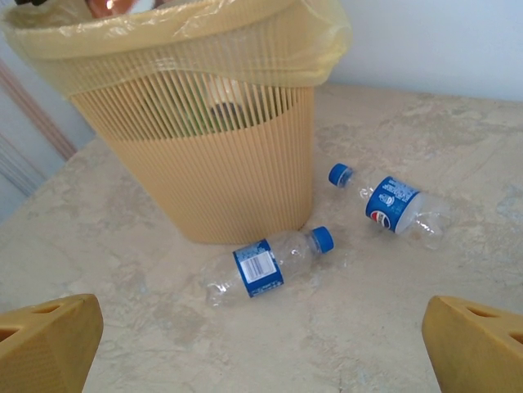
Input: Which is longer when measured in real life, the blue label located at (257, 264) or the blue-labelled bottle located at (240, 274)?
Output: The blue-labelled bottle.
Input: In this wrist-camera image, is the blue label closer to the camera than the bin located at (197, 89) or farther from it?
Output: Farther.
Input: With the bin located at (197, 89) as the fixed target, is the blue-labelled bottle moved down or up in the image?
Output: Up.
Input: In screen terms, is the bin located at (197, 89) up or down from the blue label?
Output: Up.
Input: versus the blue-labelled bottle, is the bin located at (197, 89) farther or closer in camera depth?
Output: Closer.
